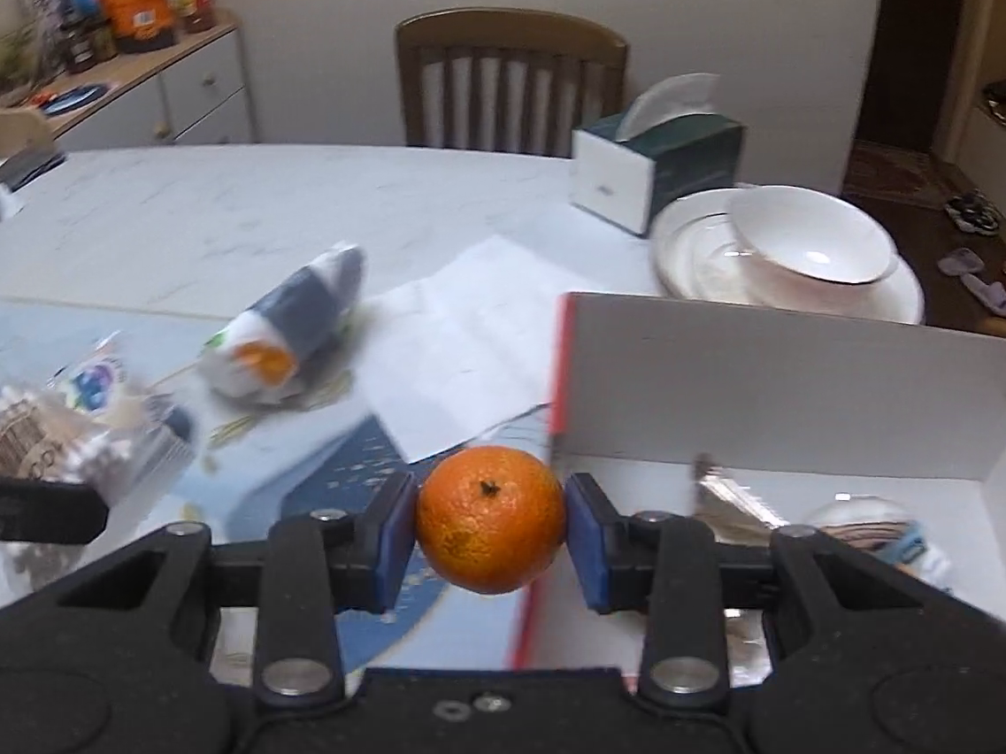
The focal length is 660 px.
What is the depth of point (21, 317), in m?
0.465
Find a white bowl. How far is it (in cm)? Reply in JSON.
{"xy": [814, 251], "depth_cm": 41.1}
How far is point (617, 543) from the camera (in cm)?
10.0
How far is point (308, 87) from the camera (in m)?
1.307
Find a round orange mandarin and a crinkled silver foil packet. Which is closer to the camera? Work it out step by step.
Round orange mandarin: pixel (491, 532), depth: about 12.5 cm
Crinkled silver foil packet: pixel (730, 503), depth: about 29.4 cm
Compare the depths: 12.5 < 29.4
Closer: round orange mandarin
